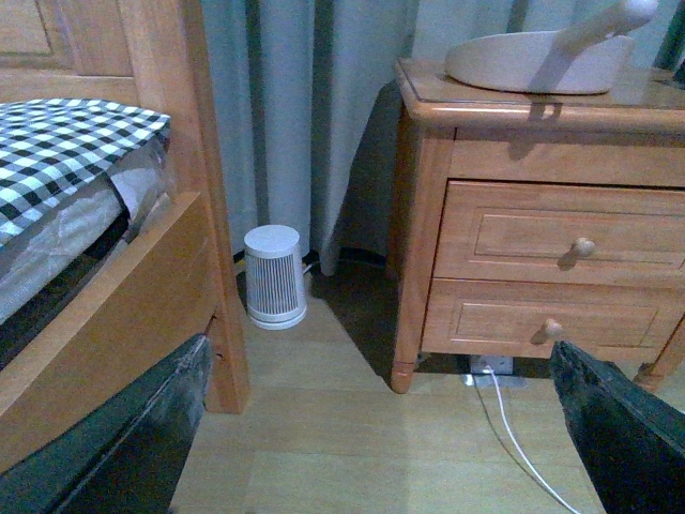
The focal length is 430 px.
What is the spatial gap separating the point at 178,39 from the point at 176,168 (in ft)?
0.442

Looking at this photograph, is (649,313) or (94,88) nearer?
(94,88)

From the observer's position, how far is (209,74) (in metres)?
0.493

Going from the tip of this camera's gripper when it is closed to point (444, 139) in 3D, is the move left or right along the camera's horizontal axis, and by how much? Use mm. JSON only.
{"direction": "right", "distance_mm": 111}

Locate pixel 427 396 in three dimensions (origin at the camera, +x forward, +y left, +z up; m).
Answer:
(0.768, -0.154, -0.241)

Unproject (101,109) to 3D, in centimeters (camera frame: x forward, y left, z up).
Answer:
(42.2, 24.0, 15.3)

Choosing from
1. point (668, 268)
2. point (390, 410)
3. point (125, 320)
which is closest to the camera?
point (125, 320)

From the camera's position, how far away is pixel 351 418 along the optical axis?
733 mm

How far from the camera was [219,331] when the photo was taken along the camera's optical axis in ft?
1.972

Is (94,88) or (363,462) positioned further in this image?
(363,462)

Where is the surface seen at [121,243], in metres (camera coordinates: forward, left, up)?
(0.387, 0.201, 0.017)

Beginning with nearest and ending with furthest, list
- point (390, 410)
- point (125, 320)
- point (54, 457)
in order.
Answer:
point (54, 457), point (125, 320), point (390, 410)

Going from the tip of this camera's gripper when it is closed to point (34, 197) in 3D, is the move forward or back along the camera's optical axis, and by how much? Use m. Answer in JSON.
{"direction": "forward", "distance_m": 0.189}

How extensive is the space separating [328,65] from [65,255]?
626mm

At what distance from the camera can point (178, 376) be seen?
8.4cm

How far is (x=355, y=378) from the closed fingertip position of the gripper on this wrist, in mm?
731

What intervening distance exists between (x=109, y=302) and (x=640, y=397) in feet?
1.120

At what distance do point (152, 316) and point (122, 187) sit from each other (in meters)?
0.119

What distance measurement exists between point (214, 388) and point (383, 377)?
31.4 cm

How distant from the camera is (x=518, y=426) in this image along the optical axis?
71.4cm

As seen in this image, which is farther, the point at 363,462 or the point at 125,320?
the point at 363,462

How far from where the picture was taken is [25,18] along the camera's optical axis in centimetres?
42.3

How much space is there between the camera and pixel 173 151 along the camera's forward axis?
18.52 inches

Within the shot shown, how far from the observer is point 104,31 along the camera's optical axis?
1.377 ft

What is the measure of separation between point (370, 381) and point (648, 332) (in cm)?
45.5

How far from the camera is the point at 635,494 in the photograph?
0.077m

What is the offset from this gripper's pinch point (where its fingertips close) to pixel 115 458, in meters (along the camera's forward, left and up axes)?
(-0.034, 0.045, -0.010)
